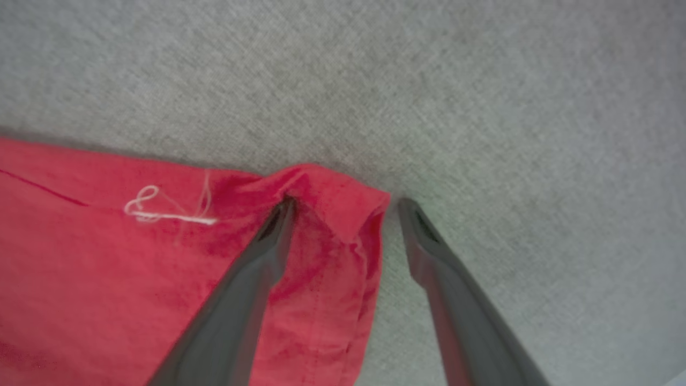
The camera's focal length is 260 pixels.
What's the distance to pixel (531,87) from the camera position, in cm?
7.7 cm.
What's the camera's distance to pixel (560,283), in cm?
10.4 cm.
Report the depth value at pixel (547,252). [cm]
9.8 cm.
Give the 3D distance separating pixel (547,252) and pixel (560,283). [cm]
1.8 cm.
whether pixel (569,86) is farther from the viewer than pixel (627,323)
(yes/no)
No.
